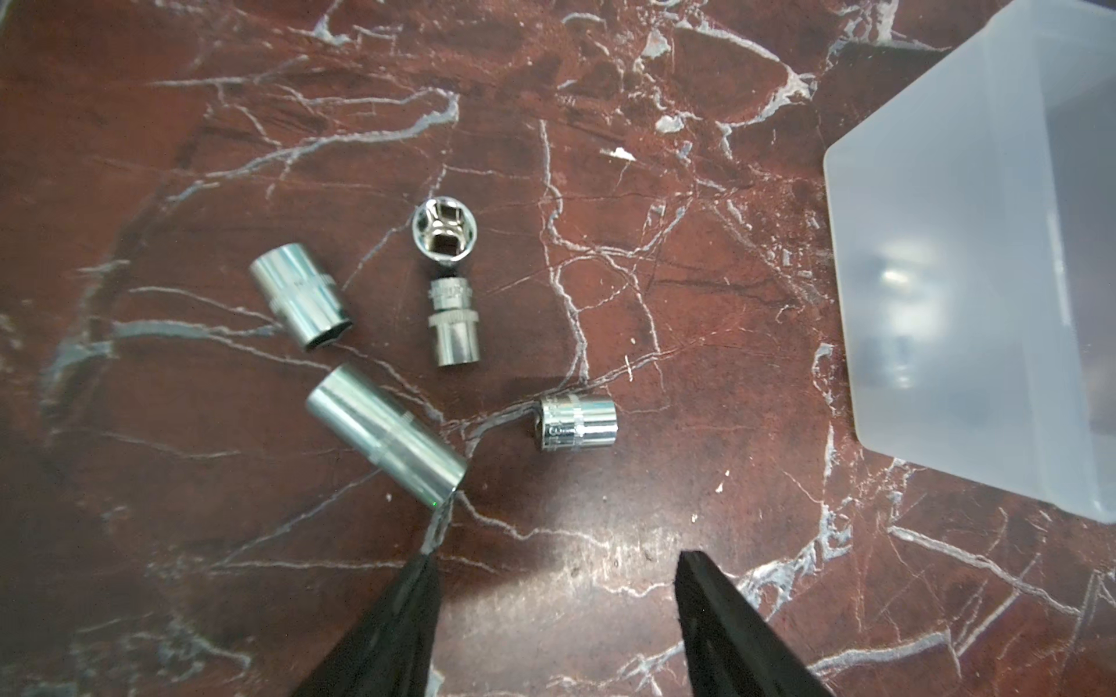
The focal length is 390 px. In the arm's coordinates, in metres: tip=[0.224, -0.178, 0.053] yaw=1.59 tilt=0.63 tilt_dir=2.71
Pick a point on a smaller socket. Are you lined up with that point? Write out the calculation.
Smaller socket: pixel (575, 422)
Where the gripper would land if lowered vertically: (519, 513)
Error right in the picture: about 0.015 m
Error up in the picture: about 0.031 m
Picture right, in the arm's axes = (cos(yaw), sin(yaw)) = (cos(1.59), sin(1.59)) = (-0.019, 1.000)
Picture up, in the arm's axes = (-sin(yaw), cos(yaw)) = (-1.000, -0.019)
Move = error right * picture right + error up * picture up = 0.015 * (-0.019, 1.000) + 0.031 * (-1.000, -0.019) = (-0.031, 0.014) m
Goal = tip + move = (0.224, -0.178) + (-0.031, 0.014) = (0.193, -0.164) m
Distance to move = sqrt((-0.031)^2 + 0.014^2) = 0.034 m
Lined up (within 0.02 m)? 0.034 >= 0.02, so no
